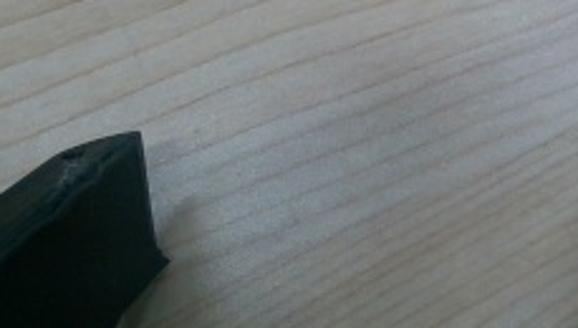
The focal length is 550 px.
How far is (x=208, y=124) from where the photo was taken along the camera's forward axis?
111 mm

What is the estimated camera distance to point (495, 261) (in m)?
0.094

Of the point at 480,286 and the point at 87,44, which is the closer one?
the point at 480,286

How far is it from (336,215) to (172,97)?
0.042m

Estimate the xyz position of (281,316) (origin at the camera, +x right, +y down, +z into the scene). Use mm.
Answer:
(-1, 26, 96)

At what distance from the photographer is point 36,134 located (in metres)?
0.115

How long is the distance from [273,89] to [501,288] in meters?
0.058

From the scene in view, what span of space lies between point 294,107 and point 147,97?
0.030 m

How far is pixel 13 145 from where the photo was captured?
0.115 m

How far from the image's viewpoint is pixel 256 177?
10.6 centimetres

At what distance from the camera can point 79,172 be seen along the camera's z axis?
76mm

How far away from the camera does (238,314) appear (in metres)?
0.097

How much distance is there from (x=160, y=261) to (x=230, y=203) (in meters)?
0.016

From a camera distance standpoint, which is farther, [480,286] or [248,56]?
[248,56]

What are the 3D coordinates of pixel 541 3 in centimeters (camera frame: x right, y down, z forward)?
(5.5, -3.5, 11.2)

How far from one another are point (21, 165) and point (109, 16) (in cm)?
3.6

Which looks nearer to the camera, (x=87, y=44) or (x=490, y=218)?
(x=490, y=218)

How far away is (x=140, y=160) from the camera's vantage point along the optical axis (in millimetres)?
85

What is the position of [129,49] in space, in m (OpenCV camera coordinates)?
(-0.033, -0.024, 0.120)

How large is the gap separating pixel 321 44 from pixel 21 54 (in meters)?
0.063

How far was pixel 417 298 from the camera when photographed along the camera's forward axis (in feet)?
0.306
